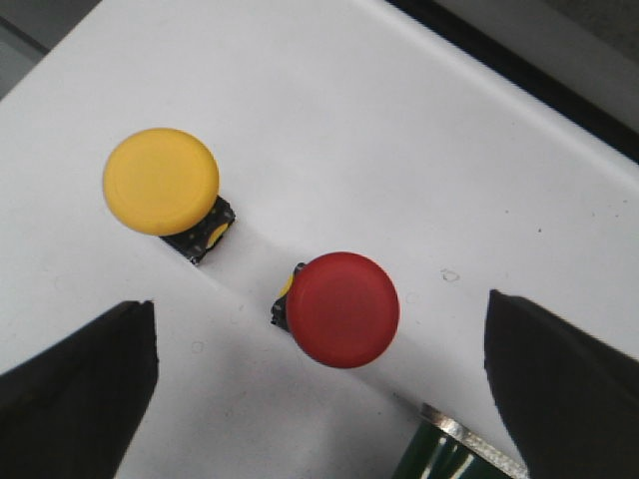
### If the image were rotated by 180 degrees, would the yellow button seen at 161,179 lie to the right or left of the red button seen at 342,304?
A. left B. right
B

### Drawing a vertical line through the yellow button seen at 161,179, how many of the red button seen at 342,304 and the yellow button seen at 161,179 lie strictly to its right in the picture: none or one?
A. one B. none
A

